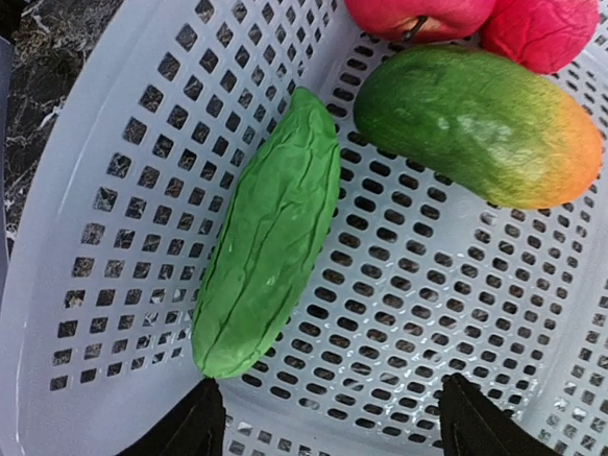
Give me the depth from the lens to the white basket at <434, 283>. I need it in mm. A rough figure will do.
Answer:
170 mm.
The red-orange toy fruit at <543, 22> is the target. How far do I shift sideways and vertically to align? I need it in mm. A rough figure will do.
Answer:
97 mm right, then 112 mm up.
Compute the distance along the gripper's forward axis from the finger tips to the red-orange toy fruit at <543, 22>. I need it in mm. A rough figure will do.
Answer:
88 mm.
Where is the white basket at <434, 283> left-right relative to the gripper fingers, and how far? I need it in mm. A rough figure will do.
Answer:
52 mm right.
